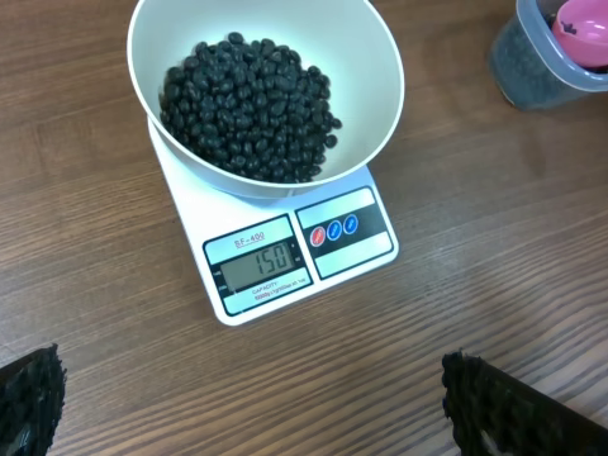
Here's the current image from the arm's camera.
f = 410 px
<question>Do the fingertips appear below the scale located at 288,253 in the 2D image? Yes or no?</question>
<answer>yes</answer>
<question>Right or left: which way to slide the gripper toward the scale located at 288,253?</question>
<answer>right</answer>
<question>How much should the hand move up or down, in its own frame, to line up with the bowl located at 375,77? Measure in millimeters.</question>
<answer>42 mm up</answer>
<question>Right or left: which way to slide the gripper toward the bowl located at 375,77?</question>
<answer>right</answer>
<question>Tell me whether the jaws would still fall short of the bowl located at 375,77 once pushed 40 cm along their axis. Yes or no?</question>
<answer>no</answer>
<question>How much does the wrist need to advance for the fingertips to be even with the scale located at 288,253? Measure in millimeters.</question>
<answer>190 mm</answer>
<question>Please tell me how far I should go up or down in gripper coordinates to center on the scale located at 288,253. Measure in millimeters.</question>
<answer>76 mm down</answer>
